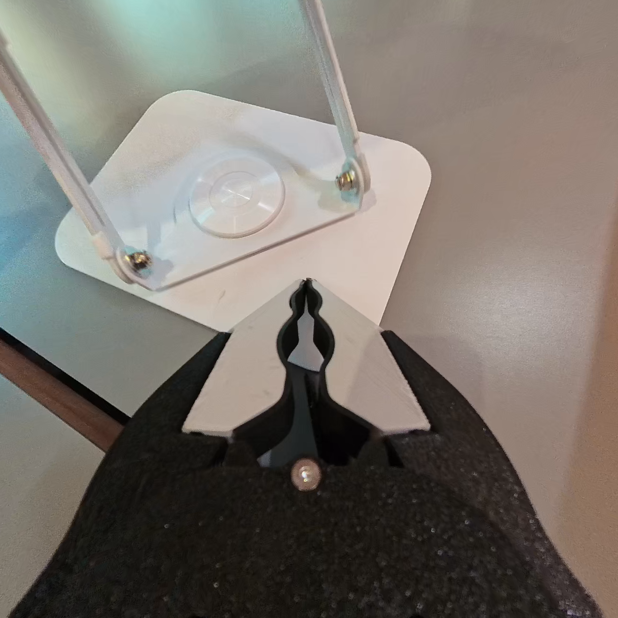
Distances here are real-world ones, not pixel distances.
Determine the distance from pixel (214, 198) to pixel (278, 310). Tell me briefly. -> Straight-line distance, pixel (214, 198) to pixel (278, 310): 115 mm.
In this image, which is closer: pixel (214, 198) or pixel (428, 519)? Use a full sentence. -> Of pixel (214, 198) and pixel (428, 519), the lower depth value goes to pixel (428, 519).
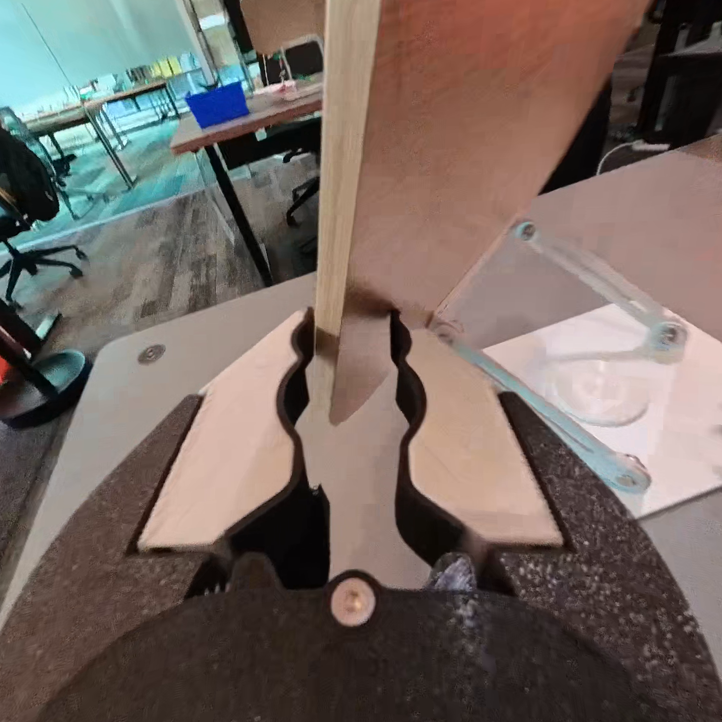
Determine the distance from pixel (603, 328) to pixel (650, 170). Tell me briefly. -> Straight-line distance, pixel (603, 328) to pixel (650, 170): 361 mm.
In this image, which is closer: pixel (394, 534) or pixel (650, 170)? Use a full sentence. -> Of pixel (394, 534) and pixel (650, 170), the lower depth value goes to pixel (394, 534).
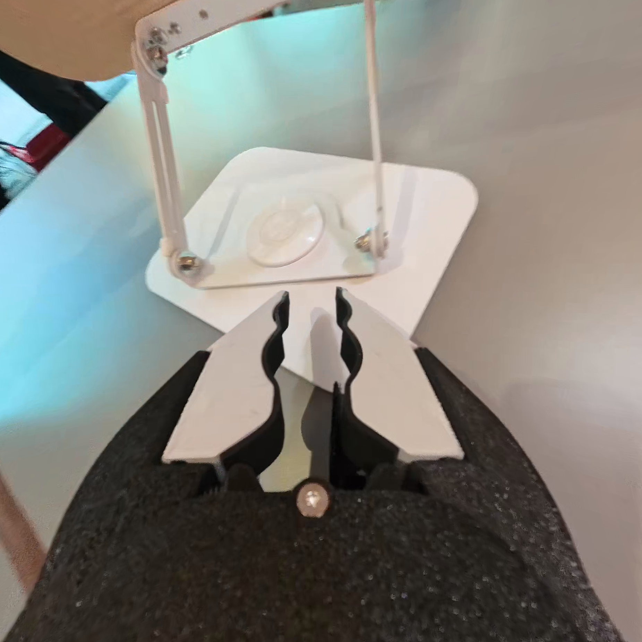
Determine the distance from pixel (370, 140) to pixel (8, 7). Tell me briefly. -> Straight-line distance, pixel (370, 140) to pixel (8, 7): 210 mm.
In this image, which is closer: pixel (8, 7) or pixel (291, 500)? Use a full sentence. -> Of pixel (8, 7) and pixel (291, 500), the lower depth value goes to pixel (291, 500).
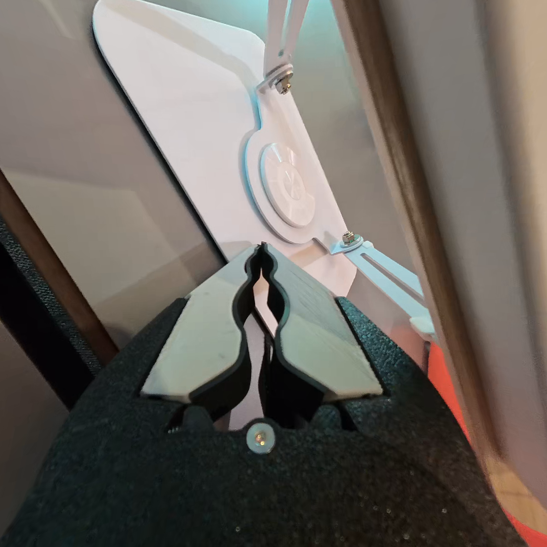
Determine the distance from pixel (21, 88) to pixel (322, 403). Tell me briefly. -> Straight-line distance, pixel (21, 88) to pixel (322, 403): 139 mm.
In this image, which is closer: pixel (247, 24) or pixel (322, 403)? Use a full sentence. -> Of pixel (247, 24) and pixel (322, 403), the lower depth value goes to pixel (322, 403).
